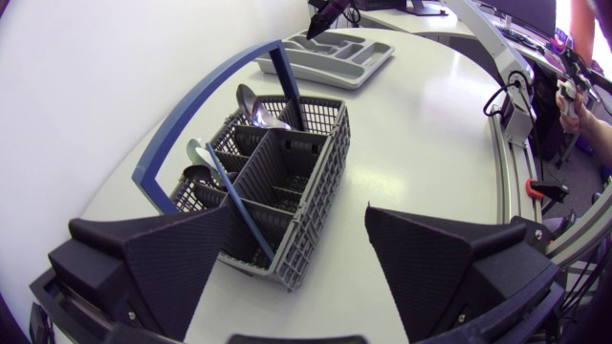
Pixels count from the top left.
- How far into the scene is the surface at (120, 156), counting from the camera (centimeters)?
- 51.9 cm.
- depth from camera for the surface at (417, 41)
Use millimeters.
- 650 mm.
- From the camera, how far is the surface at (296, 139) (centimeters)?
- 26.0 cm.
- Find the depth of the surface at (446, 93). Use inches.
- 16.5 in.
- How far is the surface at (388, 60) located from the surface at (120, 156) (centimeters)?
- 88.3 cm.
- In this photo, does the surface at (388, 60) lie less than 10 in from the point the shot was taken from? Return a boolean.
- False
